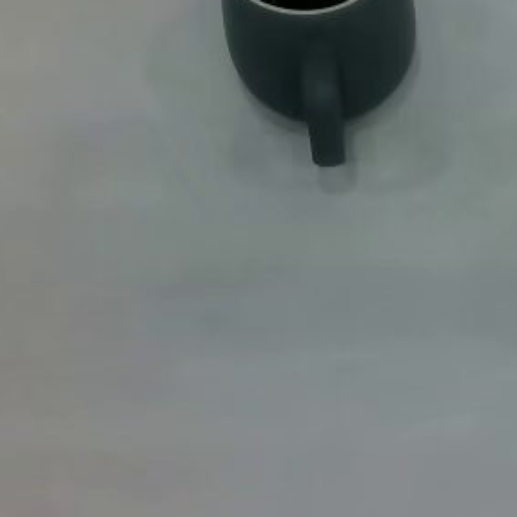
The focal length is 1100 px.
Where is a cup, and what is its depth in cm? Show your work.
Position in the image: (325, 53)
Endpoints: (228, 37), (413, 10)
Size in the image = sqrt((413 - 228)^2 + (37 - 10)^2) = 187 px
Real size: about 8.9 cm
Depth = focal length * real size / size in the image = 1100 * 8.9 / 187 = 52.4 cm
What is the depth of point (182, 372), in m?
0.49
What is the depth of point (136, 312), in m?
0.51
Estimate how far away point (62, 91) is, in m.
0.56
